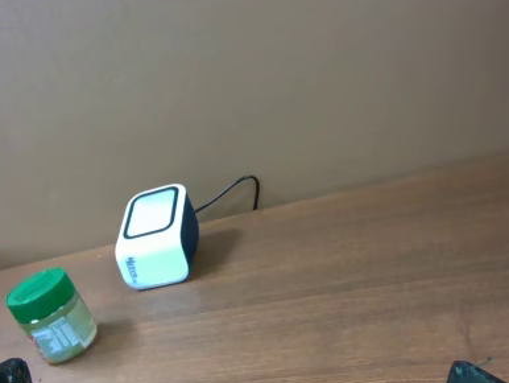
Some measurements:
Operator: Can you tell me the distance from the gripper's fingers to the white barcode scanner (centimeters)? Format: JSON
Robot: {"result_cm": 44.0}
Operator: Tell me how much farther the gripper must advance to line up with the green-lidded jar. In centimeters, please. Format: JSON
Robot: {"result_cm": 28.1}
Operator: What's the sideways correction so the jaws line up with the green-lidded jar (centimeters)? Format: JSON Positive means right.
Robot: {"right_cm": -19.3}
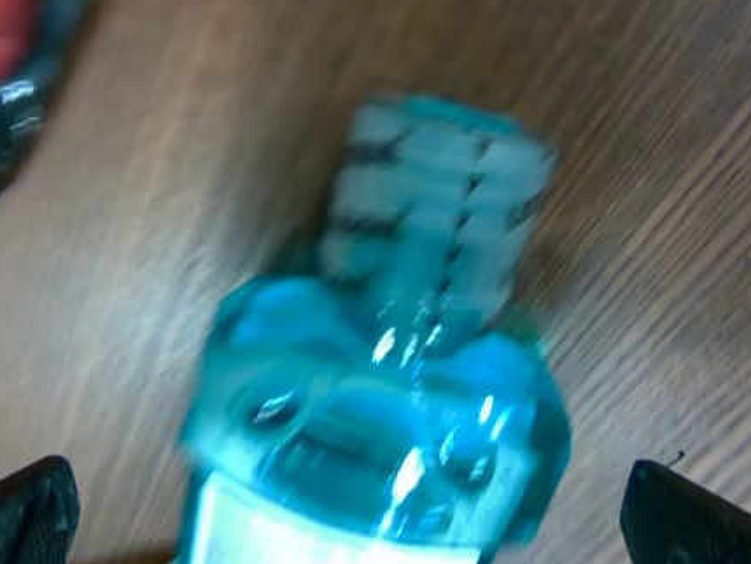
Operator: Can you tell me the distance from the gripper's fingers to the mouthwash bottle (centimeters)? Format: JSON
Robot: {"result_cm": 1.0}
